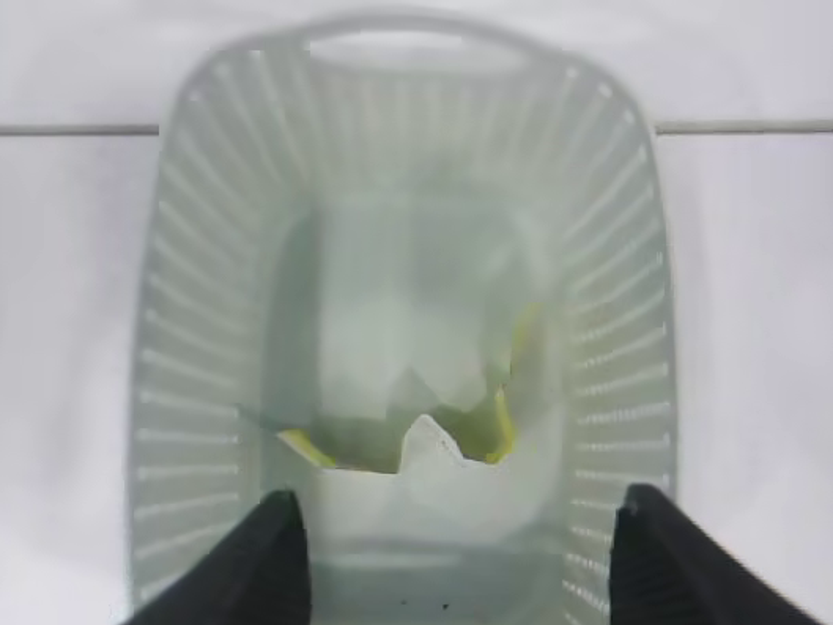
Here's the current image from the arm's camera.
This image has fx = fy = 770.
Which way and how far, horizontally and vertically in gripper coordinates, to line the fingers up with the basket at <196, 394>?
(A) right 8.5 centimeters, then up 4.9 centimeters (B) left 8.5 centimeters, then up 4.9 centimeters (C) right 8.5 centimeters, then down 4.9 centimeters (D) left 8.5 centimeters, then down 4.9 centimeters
(D)
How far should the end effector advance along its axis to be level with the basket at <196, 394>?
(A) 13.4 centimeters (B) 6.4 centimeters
(A)
